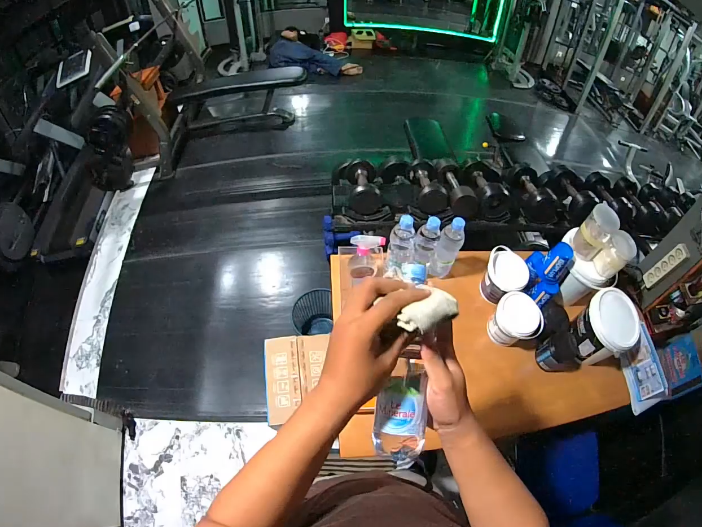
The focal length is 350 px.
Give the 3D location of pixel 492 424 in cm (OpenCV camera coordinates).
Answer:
(38.7, 42.4, 80.5)

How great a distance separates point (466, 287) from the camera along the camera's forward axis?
1031mm

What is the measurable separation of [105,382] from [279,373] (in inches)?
46.54

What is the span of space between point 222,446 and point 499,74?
426.3cm

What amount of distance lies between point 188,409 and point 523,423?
1.50m

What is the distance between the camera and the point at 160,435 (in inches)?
54.78

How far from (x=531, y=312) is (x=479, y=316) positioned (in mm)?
181

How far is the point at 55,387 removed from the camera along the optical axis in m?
1.65

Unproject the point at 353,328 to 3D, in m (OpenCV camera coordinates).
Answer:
(0.002, 0.063, 0.336)

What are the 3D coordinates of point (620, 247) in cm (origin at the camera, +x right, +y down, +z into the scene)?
(75.4, -6.9, 75.6)

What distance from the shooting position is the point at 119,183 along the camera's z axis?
243.2cm

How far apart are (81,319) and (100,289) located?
0.826 ft

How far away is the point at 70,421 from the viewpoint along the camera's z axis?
42.45 inches

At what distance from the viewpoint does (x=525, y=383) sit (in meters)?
0.85

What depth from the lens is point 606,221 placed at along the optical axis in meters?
0.75

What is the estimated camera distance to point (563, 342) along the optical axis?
2.959 ft

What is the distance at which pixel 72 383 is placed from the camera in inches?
58.08
